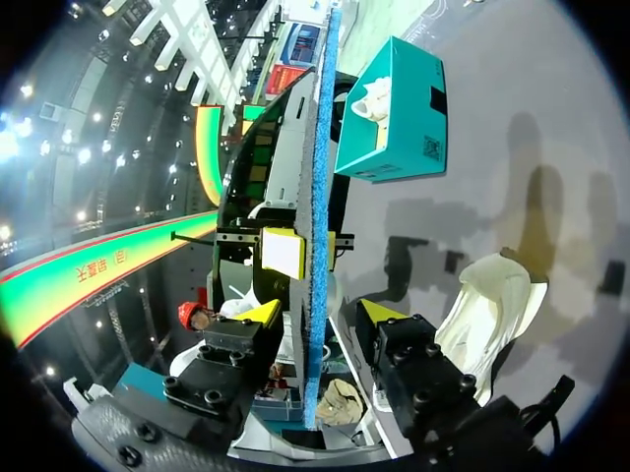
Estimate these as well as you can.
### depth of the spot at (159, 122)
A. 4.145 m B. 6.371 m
A.

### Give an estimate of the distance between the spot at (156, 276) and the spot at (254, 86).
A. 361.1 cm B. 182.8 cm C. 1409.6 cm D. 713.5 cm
D.

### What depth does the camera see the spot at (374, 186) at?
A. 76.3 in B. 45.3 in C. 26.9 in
C.

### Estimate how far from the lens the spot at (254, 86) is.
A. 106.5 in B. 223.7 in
B.

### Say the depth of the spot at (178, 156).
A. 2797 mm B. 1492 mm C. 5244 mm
C.

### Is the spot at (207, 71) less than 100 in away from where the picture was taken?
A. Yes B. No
B.

